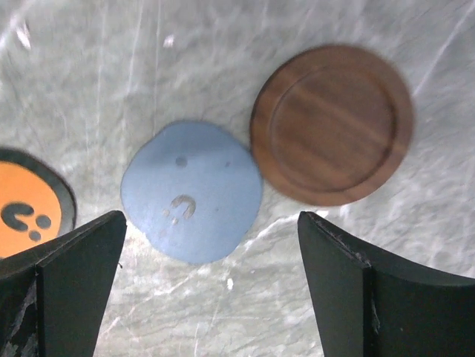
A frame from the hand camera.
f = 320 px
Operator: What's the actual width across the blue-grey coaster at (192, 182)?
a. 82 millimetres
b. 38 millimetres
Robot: a. 82 millimetres
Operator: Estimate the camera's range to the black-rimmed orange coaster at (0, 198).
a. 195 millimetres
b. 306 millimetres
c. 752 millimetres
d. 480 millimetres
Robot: a. 195 millimetres
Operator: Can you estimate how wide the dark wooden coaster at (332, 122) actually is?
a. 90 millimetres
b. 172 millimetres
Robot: a. 90 millimetres
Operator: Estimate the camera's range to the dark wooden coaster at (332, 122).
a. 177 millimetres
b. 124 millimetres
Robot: a. 177 millimetres
